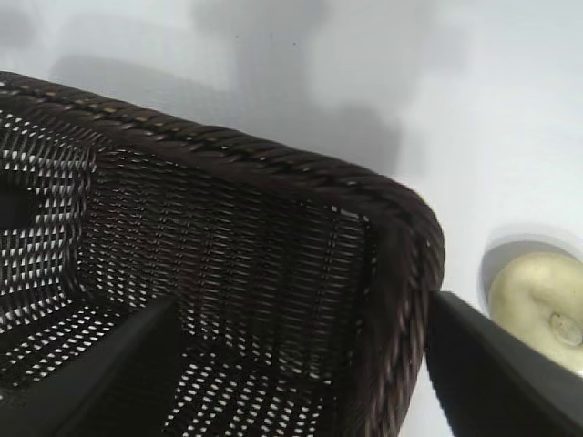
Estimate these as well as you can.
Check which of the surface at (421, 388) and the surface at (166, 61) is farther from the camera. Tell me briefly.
It's the surface at (166, 61).

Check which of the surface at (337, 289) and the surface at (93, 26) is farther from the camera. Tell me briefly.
It's the surface at (93, 26).

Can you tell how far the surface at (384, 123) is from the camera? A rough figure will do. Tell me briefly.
The surface at (384, 123) sits about 31 cm away.

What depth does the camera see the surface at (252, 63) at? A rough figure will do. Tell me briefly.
Looks like 34 cm.

